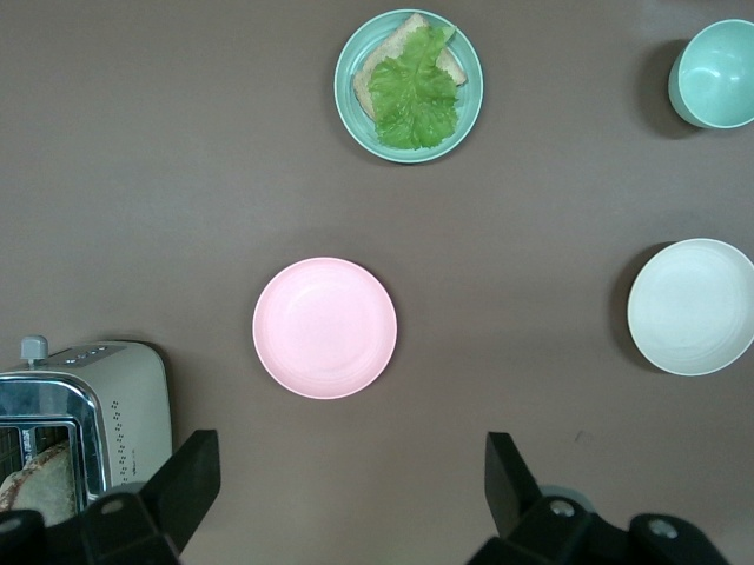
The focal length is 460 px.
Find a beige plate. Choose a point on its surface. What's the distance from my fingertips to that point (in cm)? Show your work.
Where the fingertips would meet: pixel (352, 460), depth ≈ 16.4 cm
Beige plate: pixel (694, 306), depth ≈ 66.2 cm
Forward = object depth − fingertip depth = 66.2 − 16.4 = 49.8 cm
Right of the fingertips ≈ 46.9 cm
Down from the fingertips ≈ -3.4 cm
Total distance = √(forward² + right² + down²) = √(49.8² + 46.9² + (-3.4)²) = 68.5 cm
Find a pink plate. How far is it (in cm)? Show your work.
Pixel: (324, 328)
Opposite edges: (252, 328), (397, 328)
Apparent span = 397 − 252 = 145 px
True span ≈ 20.2 cm
Distance from the camera = focal length × true span ÷ apparent span = 460 × 20.2 ÷ 145 = 64.1 cm
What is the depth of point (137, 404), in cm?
56.4
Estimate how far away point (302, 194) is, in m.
0.64
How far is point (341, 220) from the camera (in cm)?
64.8
